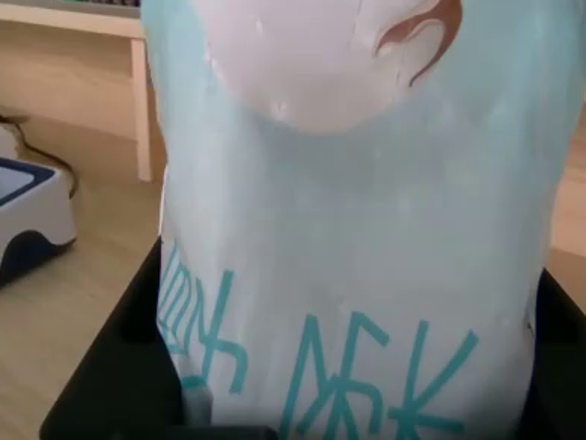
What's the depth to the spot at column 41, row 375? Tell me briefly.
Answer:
33.0 cm from the camera.
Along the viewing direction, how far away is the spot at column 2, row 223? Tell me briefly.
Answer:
Around 37.5 cm.
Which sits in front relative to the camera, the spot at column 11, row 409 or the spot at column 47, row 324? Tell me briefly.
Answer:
Going with the spot at column 11, row 409.
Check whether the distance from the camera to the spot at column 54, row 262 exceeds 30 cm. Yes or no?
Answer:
Yes
